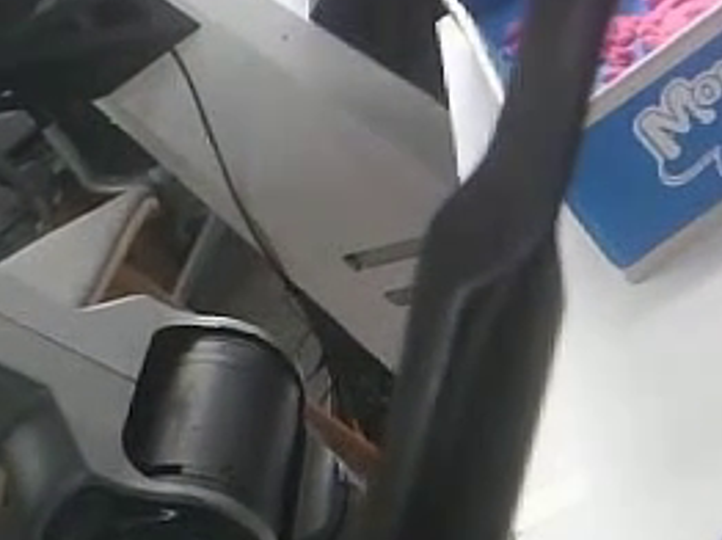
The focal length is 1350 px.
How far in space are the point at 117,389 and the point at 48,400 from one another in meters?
0.02

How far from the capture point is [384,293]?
1.72m

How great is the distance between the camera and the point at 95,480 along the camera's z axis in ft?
1.41

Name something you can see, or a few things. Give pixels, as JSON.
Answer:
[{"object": "handle", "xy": [447, 491]}]

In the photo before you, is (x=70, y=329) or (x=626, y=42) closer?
(x=70, y=329)

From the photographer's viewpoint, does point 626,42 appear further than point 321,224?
No

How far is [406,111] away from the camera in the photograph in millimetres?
1604

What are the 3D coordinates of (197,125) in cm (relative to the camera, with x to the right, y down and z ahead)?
(-20.7, -18.2, 172.1)

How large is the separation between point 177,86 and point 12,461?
4.247 ft

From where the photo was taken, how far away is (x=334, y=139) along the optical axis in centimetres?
163.7

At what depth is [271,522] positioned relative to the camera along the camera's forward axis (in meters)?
0.44

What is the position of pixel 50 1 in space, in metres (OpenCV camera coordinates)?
(-0.390, -0.338, 1.733)

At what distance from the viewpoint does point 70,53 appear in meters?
1.75

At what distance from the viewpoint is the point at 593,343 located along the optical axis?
0.62 meters

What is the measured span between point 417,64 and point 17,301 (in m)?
1.21

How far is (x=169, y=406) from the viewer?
0.46 metres

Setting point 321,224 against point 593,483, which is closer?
point 593,483

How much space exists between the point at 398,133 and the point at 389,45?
110 millimetres
